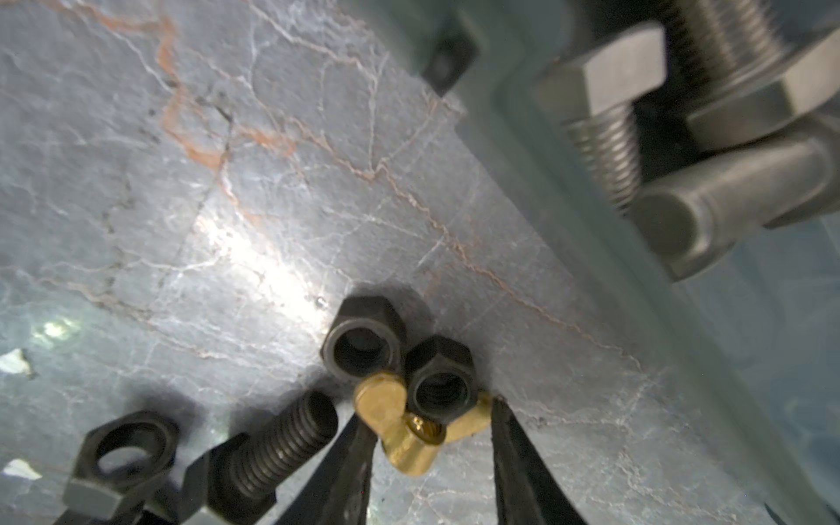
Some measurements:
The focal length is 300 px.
### Current distance from fingertips to the black screw at [268, 450]? I need it in cm.
roughly 5.0 centimeters

### In this image, how far are the gripper's fingertips from the brass wing nut at [416, 431]? I need it in cm.
roughly 1.2 centimeters

